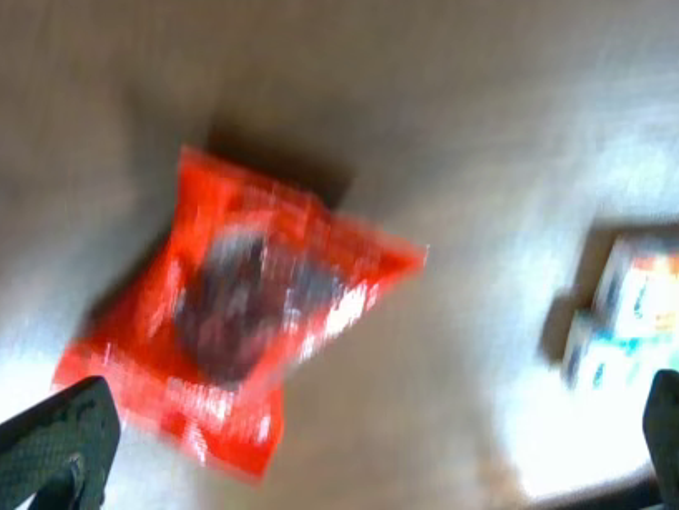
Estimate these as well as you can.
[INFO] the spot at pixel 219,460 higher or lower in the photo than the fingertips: lower
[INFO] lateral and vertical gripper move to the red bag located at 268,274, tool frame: 49 millimetres left, 51 millimetres down
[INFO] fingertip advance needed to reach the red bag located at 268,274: 121 millimetres
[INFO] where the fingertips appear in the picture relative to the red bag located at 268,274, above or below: below
